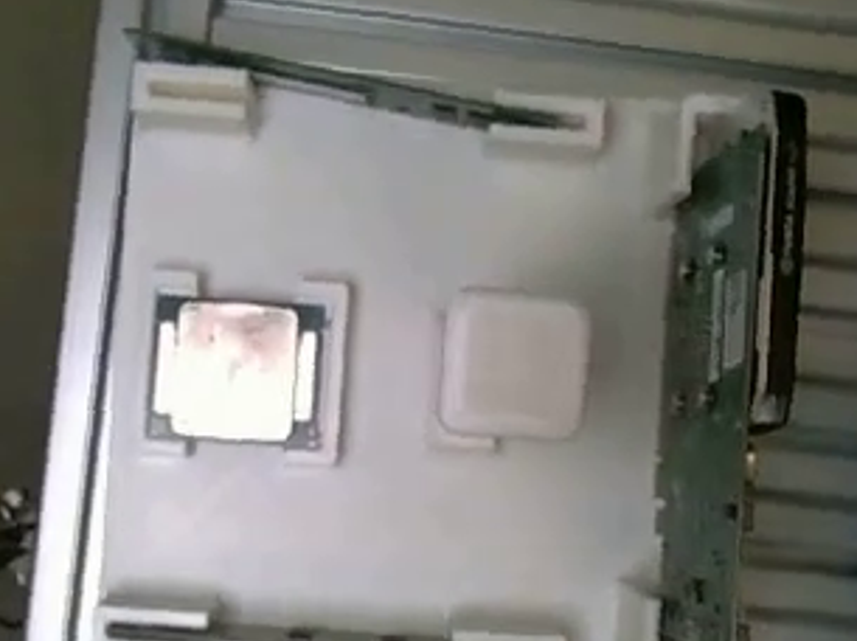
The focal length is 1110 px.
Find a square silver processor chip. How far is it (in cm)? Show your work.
Pixel: (237, 366)
Edge pixels: (155, 366), (315, 377)
Apparent size = √((315 - 155)² + (377 - 366)²) = 160 px
Real size ≈ 5.0 cm
Distance from the camera = focal length × real size / apparent size = 1110 × 5.0 / 160 = 34.7 cm
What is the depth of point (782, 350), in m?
0.289
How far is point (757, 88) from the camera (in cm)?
37.0
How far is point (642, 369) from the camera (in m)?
0.357
